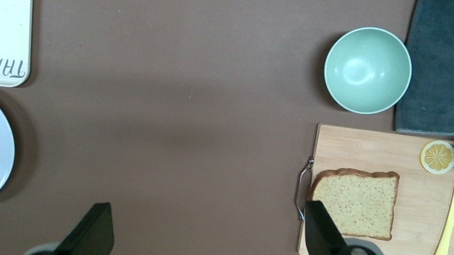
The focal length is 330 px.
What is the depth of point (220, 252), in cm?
58.5
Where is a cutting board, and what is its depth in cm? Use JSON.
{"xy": [370, 151], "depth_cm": 55.5}
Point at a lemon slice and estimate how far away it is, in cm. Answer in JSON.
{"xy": [438, 154], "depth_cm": 54.9}
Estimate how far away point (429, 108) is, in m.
0.551
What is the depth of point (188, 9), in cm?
54.8
